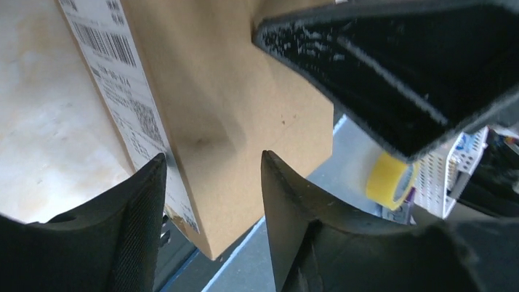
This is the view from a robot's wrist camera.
If we cropped this photo down to only its right half, would the part of the box at (164, 3) still be in it?
(A) no
(B) yes
-> A
In a selfie-style mirrored version of this photo, is the box at (164, 3) on the left side?
(A) no
(B) yes
-> A
